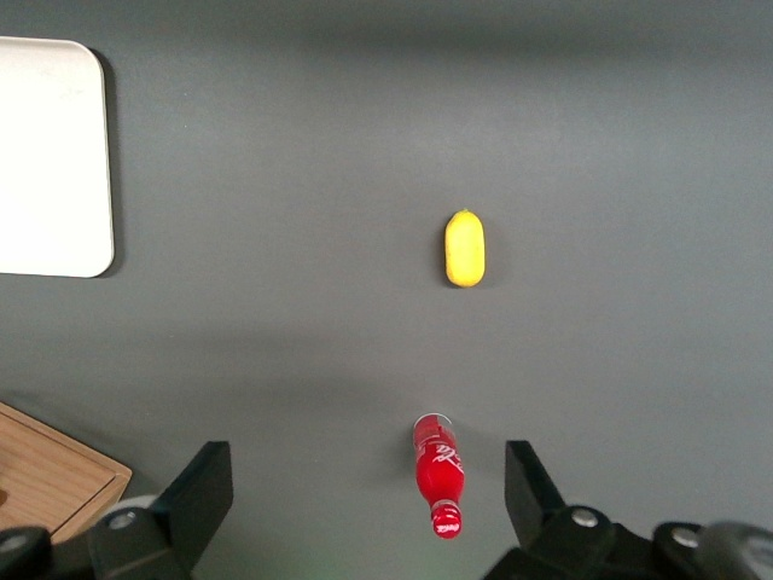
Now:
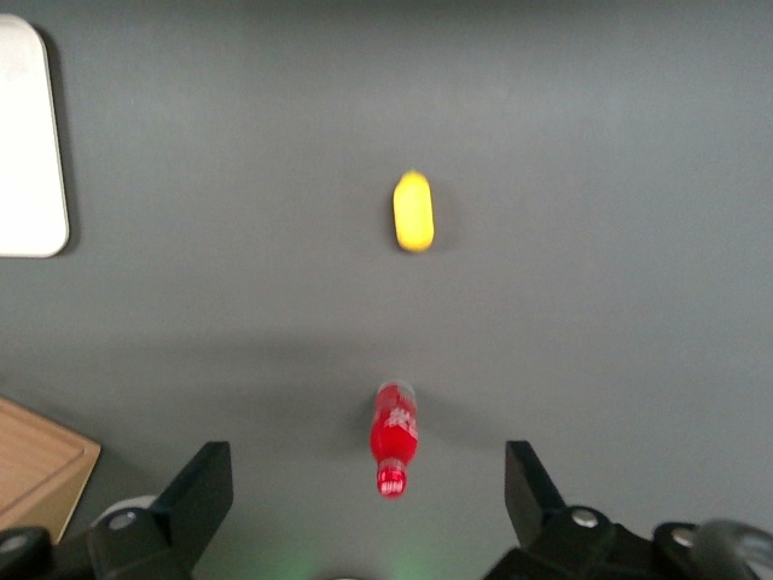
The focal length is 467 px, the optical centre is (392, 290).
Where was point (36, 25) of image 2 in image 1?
[95, 49]
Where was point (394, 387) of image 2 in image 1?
[434, 418]
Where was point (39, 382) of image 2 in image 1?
[73, 403]
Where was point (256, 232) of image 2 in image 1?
[304, 261]
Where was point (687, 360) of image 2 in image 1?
[720, 400]
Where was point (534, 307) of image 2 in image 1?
[574, 344]
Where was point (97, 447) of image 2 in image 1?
[128, 471]
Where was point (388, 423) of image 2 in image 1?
[436, 461]
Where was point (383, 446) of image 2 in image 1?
[434, 486]
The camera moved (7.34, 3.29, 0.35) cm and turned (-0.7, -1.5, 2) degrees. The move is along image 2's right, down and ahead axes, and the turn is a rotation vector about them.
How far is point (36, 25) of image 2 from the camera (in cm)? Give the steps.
Match in image 1: (95, 49)
Lens distortion: small
Without the rotation = (95, 49) rotated by (0.7, 1.5, -2) degrees = (102, 56)
Shift in x = 102 - 36 = 66 px
Pixels from centre = 102 - 392 = -290 px
Depth = (focal length × move right - pixels from centre × move ahead) / shift = (467 × 7.34 - (-290) × 0.35) / 66 = (3427.78 - (-101.5)) / 66 = 3529.28 / 66 = 53.5 cm
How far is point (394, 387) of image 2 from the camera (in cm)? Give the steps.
Match in image 1: (434, 418)
Lens distortion: small
Without the rotation = (434, 418) rotated by (0.7, 1.5, -2) degrees = (451, 410)
Shift in x = 451 - 394 = 57 px
Pixels from centre = 451 - 392 = 59 px
Depth = (focal length × move right - pixels from centre × move ahead) / shift = (467 × 7.34 - 59 × 0.35) / 57 = (3427.78 - 20.65) / 57 = 3407.13 / 57 = 59.8 cm
